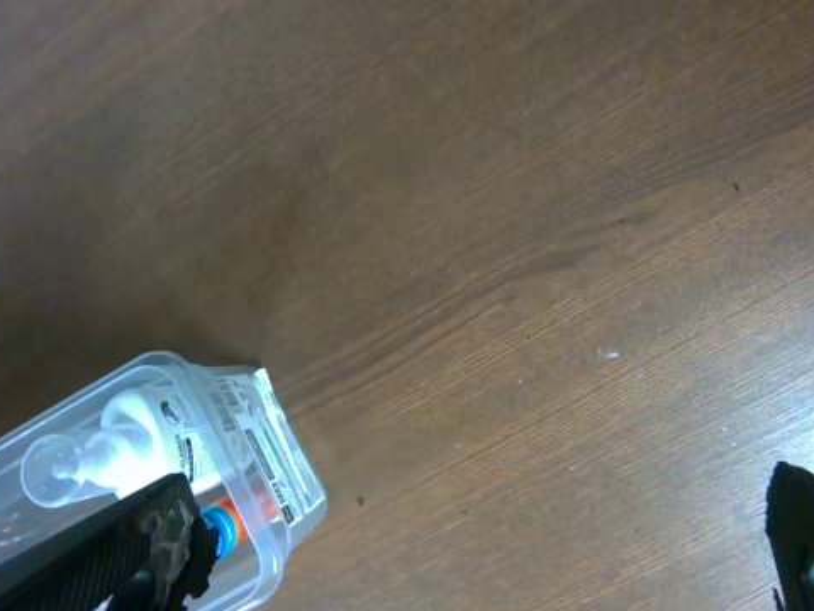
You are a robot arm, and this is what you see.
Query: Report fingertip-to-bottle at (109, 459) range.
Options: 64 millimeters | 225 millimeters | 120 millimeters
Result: 225 millimeters
